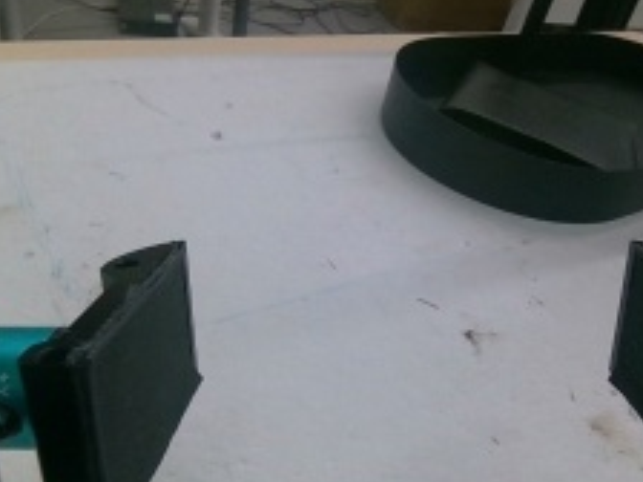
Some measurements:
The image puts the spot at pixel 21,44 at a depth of 34.6 cm.
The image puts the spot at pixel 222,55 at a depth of 38.5 cm.
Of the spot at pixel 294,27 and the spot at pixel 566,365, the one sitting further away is the spot at pixel 294,27.
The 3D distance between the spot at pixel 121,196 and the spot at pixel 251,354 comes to 9.5 cm.
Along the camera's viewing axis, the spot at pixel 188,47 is 38.8 cm out.
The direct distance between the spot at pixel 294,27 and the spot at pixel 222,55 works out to 218.2 cm.
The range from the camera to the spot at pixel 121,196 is 24.6 cm.
